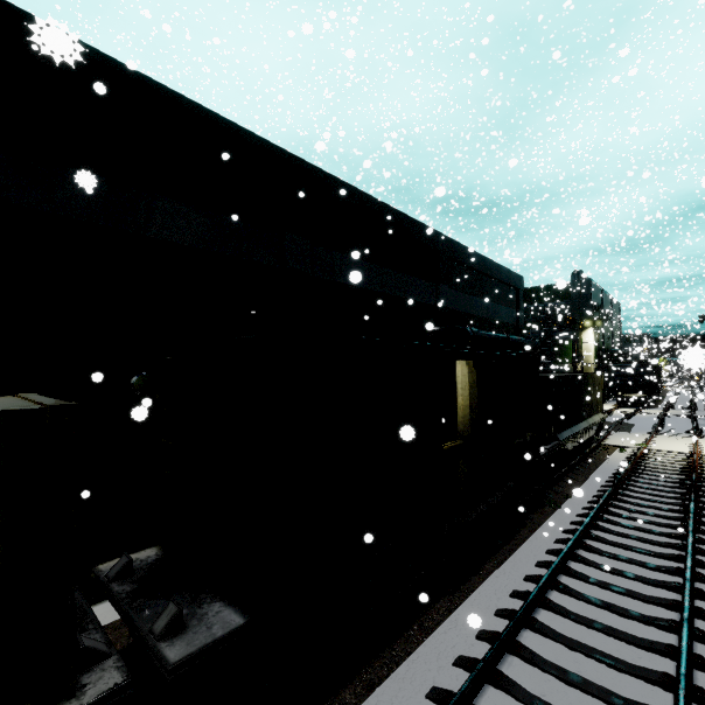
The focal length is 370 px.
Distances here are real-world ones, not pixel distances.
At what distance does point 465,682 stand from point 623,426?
102ft

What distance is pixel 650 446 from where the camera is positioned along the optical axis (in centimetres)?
2073

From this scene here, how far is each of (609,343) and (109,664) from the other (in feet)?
212

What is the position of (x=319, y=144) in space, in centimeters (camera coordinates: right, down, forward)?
(-41, -259, 468)

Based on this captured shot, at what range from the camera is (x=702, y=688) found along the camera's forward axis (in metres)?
4.91

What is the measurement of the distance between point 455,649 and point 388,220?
1339 cm

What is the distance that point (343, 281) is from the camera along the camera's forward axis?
1317 cm

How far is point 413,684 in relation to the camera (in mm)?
5238

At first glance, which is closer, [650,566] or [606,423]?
[650,566]

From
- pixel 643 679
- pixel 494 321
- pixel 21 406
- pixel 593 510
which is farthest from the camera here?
pixel 494 321

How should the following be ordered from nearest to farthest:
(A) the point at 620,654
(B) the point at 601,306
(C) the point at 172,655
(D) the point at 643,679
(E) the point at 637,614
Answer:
1. (C) the point at 172,655
2. (D) the point at 643,679
3. (A) the point at 620,654
4. (E) the point at 637,614
5. (B) the point at 601,306

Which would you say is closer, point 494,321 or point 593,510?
point 593,510

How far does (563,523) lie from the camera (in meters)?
10.8

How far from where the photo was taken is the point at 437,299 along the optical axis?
58.2 feet

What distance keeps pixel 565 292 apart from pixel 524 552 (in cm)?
4451

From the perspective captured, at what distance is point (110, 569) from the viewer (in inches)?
211

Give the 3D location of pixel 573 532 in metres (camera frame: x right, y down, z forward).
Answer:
(5.87, 4.76, 9.82)

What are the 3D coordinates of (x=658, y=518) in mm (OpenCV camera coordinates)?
(9057, 4884, 10946)

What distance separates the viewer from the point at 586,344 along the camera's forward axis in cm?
4399

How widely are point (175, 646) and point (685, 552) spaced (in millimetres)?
10827

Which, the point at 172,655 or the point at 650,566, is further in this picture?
the point at 650,566

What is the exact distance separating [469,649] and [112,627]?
6132 mm

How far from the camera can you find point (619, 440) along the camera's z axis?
74.3ft
